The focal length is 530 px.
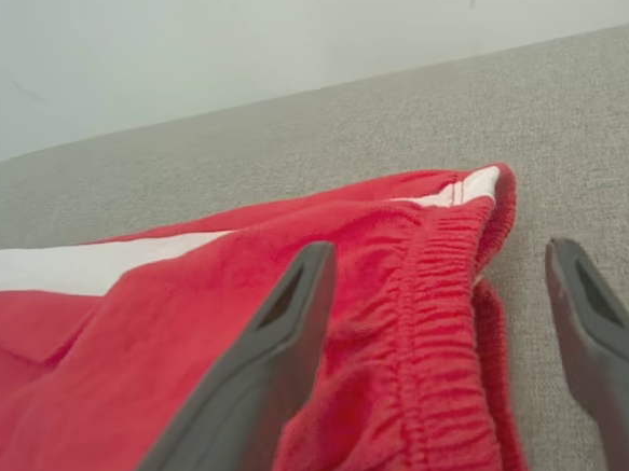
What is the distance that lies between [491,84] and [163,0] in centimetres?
44.9

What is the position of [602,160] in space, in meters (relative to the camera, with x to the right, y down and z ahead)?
(0.119, -0.032, 0.200)

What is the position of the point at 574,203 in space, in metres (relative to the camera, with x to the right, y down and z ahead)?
(0.099, -0.013, 0.187)

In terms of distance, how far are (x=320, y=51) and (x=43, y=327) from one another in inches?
17.55

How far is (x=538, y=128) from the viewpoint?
239 millimetres

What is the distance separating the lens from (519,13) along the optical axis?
48.8 centimetres

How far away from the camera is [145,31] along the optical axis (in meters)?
0.665

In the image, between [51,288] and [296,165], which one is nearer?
[51,288]

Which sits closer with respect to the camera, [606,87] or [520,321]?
[520,321]

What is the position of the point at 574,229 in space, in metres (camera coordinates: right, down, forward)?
(0.094, -0.003, 0.178)

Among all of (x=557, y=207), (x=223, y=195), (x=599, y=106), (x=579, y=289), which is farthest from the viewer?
(x=223, y=195)

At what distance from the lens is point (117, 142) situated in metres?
0.464

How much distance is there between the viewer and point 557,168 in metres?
0.208

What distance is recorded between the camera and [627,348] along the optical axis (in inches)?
2.83

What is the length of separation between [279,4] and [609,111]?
435mm

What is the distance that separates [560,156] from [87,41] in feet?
2.092

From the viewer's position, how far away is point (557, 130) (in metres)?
0.231

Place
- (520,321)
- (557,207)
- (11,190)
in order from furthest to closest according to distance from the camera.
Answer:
1. (11,190)
2. (557,207)
3. (520,321)

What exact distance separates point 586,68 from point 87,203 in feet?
1.032

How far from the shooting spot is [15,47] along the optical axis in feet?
2.458

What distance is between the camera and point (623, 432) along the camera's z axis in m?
0.063

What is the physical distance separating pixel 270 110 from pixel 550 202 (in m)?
0.254

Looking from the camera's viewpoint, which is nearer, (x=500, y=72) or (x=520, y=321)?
(x=520, y=321)
